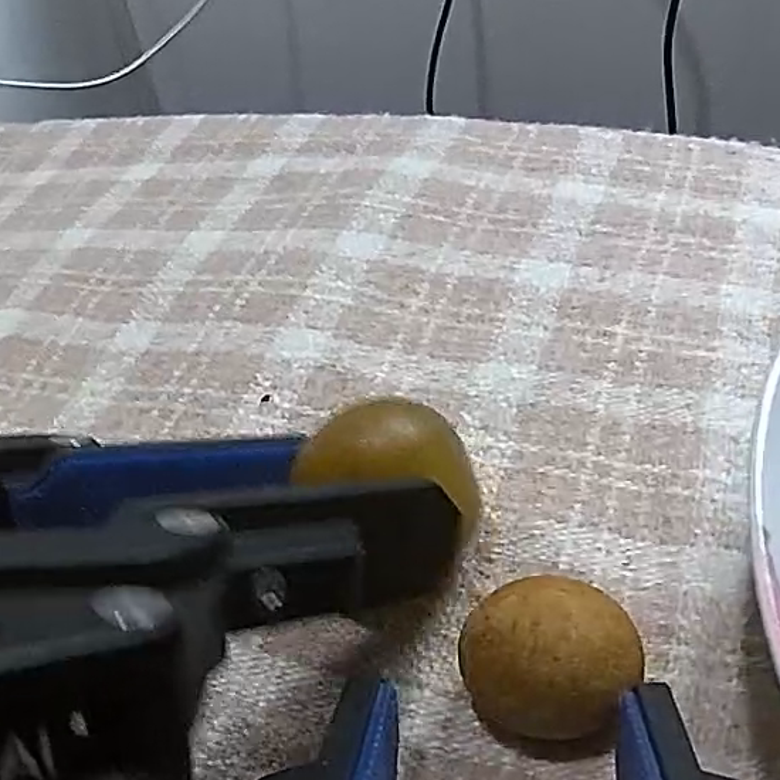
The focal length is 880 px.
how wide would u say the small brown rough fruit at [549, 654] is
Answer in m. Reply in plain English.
It measures about 0.027 metres.
